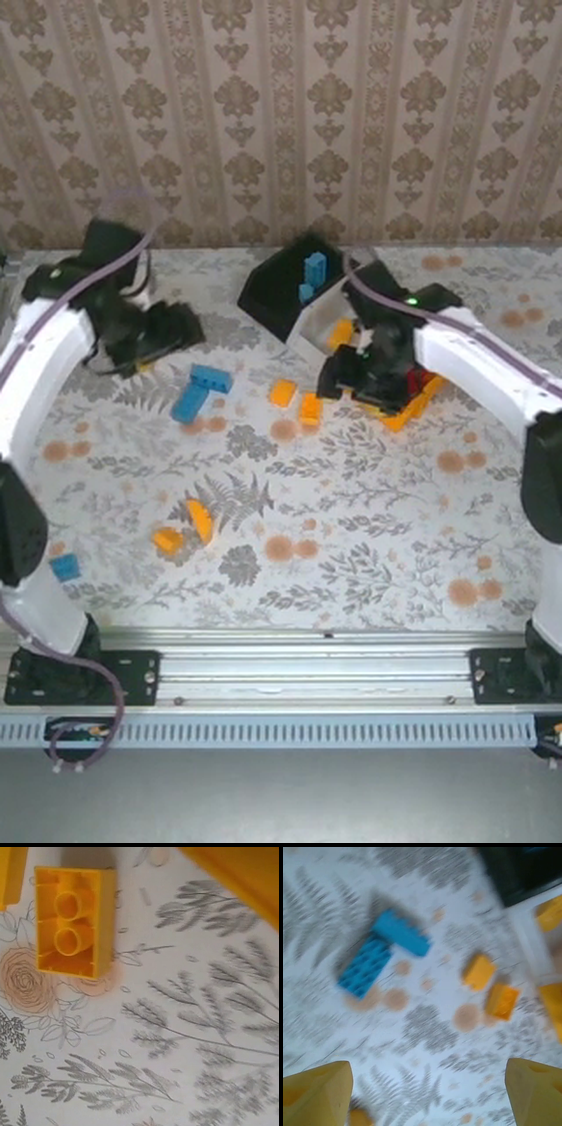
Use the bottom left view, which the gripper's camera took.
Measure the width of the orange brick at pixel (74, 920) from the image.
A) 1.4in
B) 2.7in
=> A
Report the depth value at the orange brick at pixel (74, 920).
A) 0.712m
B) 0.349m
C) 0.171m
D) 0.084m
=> C
